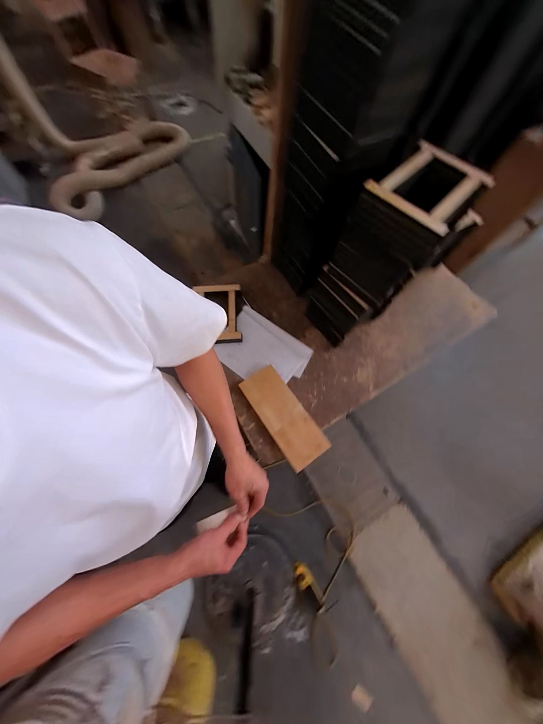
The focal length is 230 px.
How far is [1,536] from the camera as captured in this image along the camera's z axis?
14.5 cm

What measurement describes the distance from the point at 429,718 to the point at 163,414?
1.97 metres

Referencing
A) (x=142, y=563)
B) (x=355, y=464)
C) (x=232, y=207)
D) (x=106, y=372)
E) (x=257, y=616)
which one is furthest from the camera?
(x=232, y=207)

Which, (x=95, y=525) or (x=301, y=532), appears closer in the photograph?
(x=95, y=525)

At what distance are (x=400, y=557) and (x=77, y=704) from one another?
4.813 feet

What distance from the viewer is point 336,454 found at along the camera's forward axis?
4.882 feet

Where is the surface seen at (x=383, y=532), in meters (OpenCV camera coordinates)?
(0.675, 1.026, 1.393)

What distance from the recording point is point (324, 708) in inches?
37.03

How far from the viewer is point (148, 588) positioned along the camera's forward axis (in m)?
0.36

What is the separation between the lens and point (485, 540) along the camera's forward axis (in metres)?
1.39

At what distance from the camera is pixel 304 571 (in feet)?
3.98

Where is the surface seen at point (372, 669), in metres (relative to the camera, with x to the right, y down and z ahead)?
(0.454, 1.380, 1.035)

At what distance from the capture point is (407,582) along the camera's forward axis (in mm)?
1267

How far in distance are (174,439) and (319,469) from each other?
1277 mm

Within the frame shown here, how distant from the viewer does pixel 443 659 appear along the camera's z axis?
1161 millimetres

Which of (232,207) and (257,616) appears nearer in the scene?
(257,616)

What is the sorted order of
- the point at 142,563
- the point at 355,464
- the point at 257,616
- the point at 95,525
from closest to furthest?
the point at 95,525 → the point at 142,563 → the point at 257,616 → the point at 355,464

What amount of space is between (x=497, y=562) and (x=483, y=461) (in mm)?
586

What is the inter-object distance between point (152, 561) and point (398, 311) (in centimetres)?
109.9

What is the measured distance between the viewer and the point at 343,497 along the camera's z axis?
4.520 feet

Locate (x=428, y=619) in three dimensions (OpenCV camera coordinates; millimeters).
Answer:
(816, 1336, 1201)

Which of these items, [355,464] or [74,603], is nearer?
[74,603]

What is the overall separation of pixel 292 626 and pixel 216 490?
0.74m
